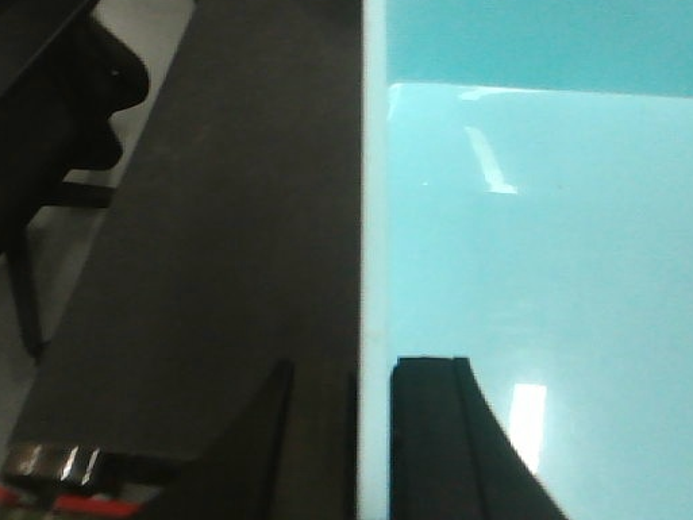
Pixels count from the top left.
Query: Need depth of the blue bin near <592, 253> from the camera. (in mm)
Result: Around 217 millimetres.
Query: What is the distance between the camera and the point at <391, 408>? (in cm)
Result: Around 9.7 centimetres.
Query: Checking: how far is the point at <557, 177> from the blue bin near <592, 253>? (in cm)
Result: Around 2.9 centimetres.
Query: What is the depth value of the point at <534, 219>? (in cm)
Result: Around 22.5 centimetres.
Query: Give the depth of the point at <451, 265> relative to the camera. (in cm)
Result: Around 22.8 centimetres.
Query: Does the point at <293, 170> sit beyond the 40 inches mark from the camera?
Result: No.
